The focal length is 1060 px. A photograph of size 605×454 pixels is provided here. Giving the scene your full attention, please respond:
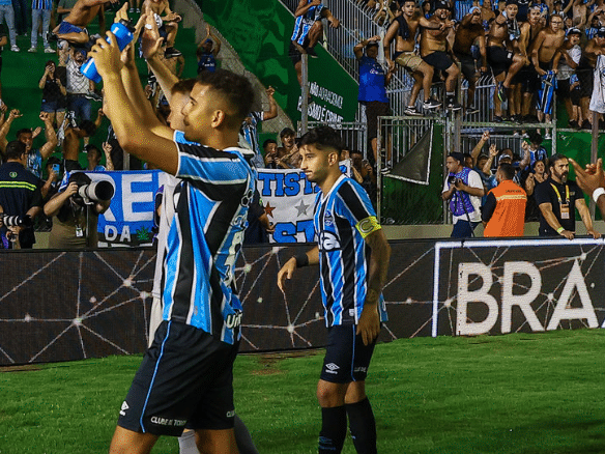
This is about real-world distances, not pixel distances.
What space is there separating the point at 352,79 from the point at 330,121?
1753 millimetres

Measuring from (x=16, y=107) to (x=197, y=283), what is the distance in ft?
44.3

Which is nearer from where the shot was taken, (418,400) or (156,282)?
(156,282)

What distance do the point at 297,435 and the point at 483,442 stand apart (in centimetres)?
128

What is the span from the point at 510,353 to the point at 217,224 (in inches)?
284

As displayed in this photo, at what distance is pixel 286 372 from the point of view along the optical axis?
32.3ft

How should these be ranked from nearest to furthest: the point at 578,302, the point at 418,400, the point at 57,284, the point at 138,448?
the point at 138,448, the point at 418,400, the point at 57,284, the point at 578,302

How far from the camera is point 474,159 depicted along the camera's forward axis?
1562cm

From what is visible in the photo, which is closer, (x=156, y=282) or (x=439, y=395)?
(x=156, y=282)

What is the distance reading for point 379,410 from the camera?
8173 mm

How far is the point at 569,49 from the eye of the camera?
2015cm

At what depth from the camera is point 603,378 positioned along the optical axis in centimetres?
941

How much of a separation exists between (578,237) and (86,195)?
18.6 ft

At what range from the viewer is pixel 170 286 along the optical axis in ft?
13.8

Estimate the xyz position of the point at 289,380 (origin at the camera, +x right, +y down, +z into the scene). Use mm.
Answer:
(-115, 1374, 9413)

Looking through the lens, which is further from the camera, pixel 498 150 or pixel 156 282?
pixel 498 150

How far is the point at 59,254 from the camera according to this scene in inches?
400

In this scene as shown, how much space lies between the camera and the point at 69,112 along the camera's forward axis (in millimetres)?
15291

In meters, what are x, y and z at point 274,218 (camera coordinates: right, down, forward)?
(-0.36, -0.11, 13.69)

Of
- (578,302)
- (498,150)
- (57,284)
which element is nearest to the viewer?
(57,284)

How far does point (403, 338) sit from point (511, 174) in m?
3.47

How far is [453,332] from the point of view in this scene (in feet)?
38.8

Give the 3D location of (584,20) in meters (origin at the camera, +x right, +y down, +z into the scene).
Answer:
(6.05, -4.43, 22.72)
